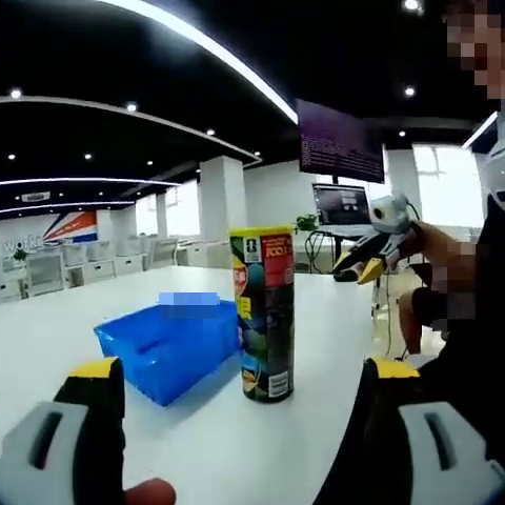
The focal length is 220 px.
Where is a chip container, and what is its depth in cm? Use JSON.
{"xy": [264, 314], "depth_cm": 21.2}
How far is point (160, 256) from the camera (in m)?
2.870
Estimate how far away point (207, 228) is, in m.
4.796
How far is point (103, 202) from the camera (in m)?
5.300
